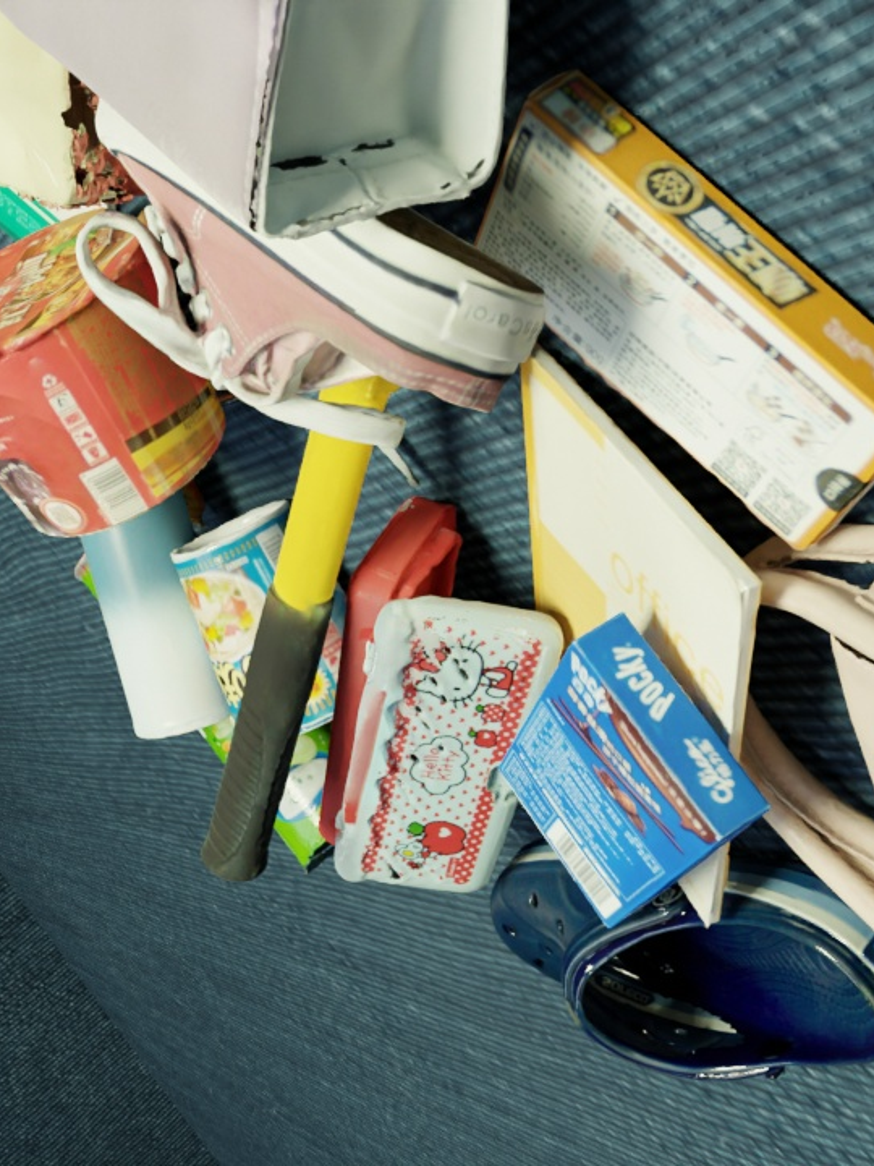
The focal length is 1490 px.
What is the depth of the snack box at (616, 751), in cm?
57.6
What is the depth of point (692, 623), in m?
0.572
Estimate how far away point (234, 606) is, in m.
0.751
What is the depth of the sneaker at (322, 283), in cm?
51.2
